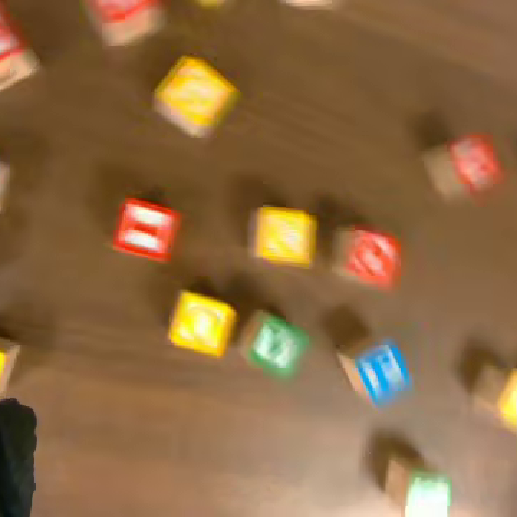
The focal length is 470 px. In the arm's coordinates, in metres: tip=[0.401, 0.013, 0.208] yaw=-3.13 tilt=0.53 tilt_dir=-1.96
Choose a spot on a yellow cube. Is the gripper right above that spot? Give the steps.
Yellow cube: pixel (203, 315)
Going straight down, the gripper lands at: (193, 323)
Gap right in the image ≈ 0.006 m
Gap up in the image ≈ 0.005 m
Image right, in the arm's axes = (cos(yaw), sin(yaw)) = (cos(-3.13), sin(-3.13)) = (-1.000, -0.012)
Image up, in the arm's axes = (-sin(yaw), cos(yaw)) = (0.012, -1.000)
Move = gap right × image right + gap up × image up = 0.006 × (-1.000, -0.012) + 0.005 × (0.012, -1.000) = (-0.006, -0.005) m
Goal = tip + move = (0.401, 0.013) + (-0.006, -0.005) = (0.395, 0.008) m
Distance to move = √((-0.006)² + (-0.005)²) = 0.008 m
Lined up (within 0.02 m)? 0.008 < 0.02, so yes
